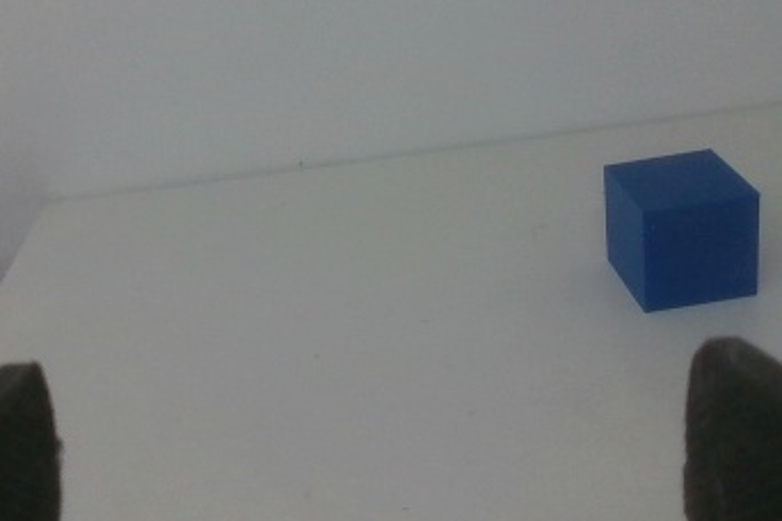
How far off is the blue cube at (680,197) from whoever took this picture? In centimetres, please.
42.8
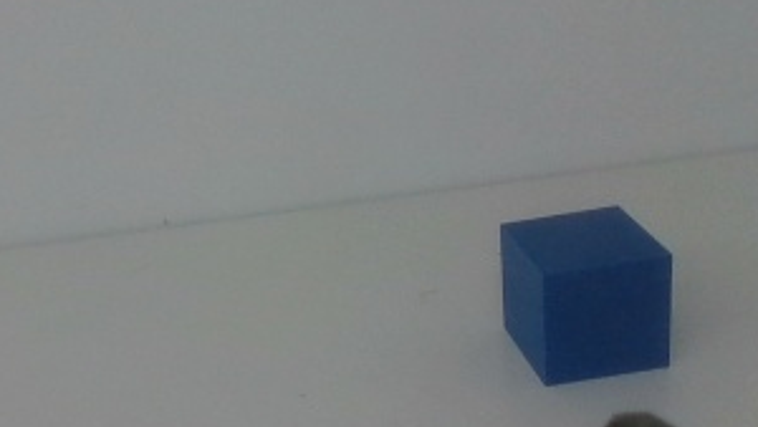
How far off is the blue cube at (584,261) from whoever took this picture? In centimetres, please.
42.6
